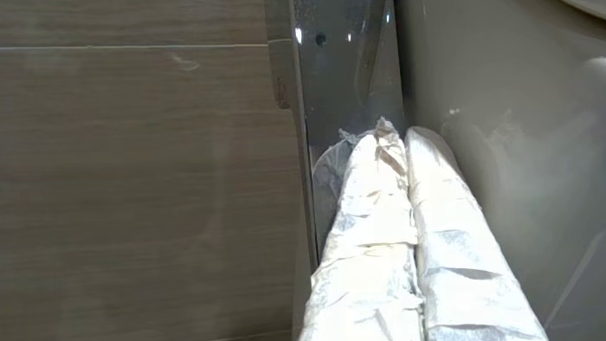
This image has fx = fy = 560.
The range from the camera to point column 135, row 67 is 34.8 centimetres.
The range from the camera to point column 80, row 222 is 43.7 centimetres.
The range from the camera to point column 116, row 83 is 35.3 centimetres.
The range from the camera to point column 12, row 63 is 32.7 centimetres.
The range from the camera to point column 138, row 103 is 36.8 centimetres.
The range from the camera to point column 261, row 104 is 39.1 centimetres.
